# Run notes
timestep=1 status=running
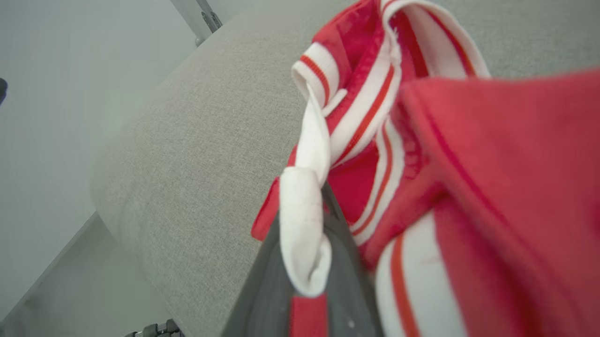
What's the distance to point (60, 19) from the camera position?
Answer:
About 57.5 cm.
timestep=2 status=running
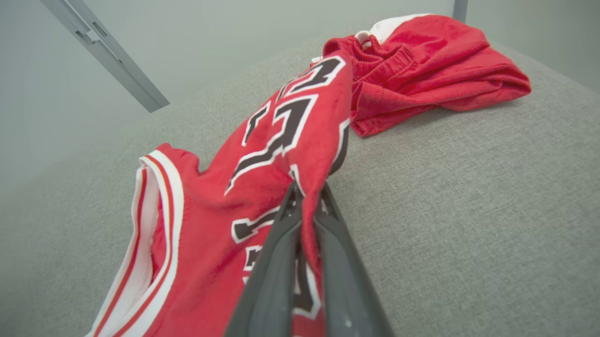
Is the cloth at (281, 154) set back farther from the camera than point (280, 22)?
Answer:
No.
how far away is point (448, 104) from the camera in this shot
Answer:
About 20.0 cm.
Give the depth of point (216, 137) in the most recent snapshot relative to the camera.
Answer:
About 28.1 cm.
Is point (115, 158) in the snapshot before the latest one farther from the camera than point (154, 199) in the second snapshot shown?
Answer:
Yes.
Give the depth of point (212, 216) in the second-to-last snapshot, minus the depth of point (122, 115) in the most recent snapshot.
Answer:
-48.7 cm.
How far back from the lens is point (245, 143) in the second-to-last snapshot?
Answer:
About 24.9 cm.
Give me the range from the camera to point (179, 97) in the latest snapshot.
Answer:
About 70.9 cm.
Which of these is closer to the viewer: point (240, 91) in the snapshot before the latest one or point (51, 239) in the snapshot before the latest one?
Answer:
Point (240, 91) in the snapshot before the latest one.
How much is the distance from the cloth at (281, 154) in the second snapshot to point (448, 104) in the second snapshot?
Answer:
About 17.8 cm.
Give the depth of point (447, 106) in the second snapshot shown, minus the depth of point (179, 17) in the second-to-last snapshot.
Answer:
-58.0 cm.
